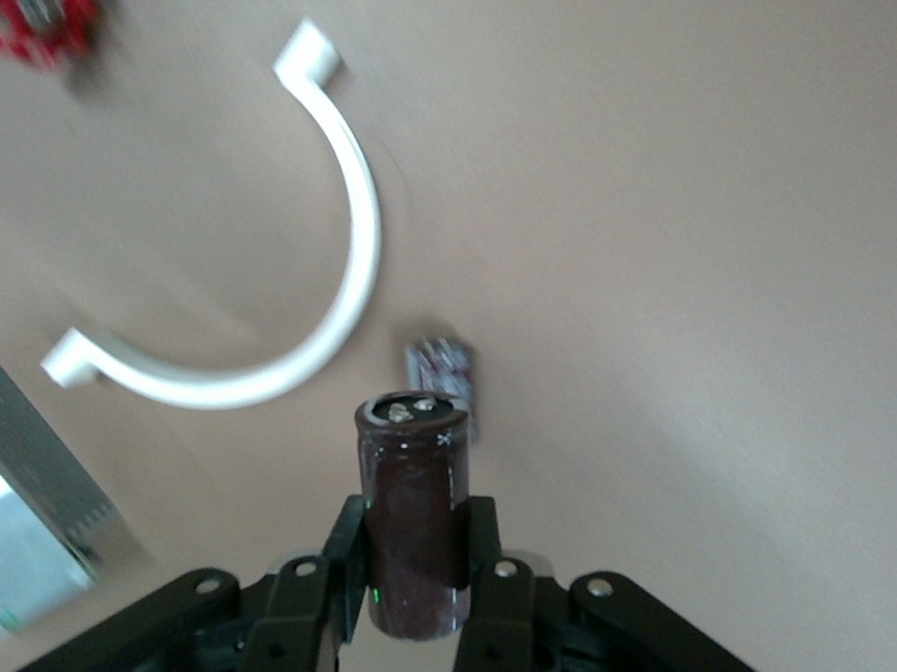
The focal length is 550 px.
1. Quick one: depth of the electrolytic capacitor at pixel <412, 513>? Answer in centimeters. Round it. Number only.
13
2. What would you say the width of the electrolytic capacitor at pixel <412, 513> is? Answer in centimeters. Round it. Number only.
3
